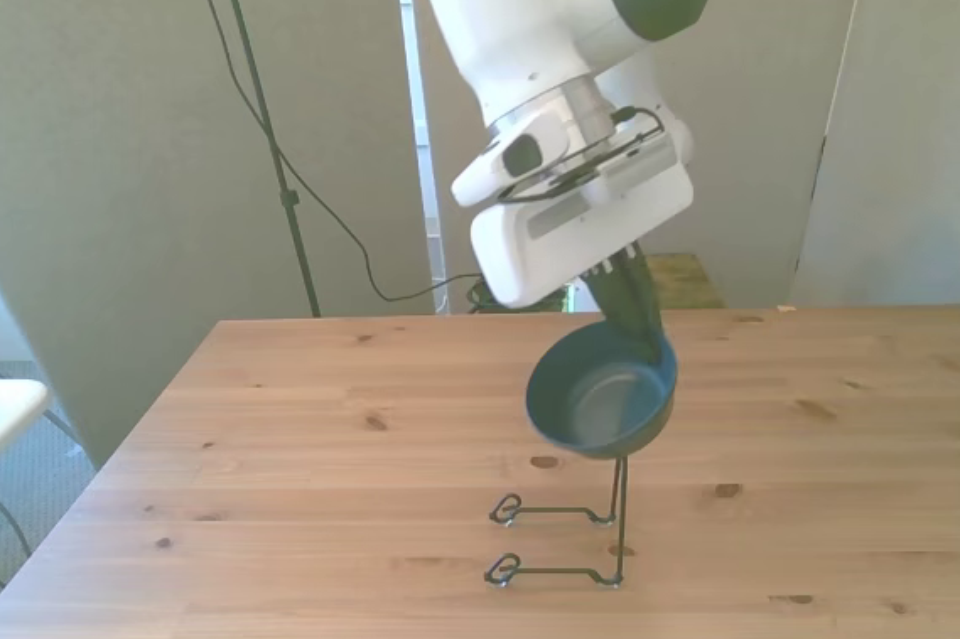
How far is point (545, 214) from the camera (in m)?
0.486
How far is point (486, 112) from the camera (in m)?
0.488
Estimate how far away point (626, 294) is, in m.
0.526
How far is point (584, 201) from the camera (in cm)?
50.4
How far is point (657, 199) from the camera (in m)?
0.536
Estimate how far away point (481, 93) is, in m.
0.486
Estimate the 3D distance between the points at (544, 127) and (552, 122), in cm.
0.7
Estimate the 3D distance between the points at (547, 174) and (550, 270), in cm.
6.8
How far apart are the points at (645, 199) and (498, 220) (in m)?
0.140
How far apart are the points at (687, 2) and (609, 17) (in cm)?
5.6
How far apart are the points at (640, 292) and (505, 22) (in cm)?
22.1
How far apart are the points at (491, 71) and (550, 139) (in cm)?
6.4
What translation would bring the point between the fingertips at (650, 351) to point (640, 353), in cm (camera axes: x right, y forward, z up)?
-0.9, -0.3, -0.1
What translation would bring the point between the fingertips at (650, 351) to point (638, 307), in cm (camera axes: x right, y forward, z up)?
-1.2, -1.4, 3.5
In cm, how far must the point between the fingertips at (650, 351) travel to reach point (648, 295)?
4.7
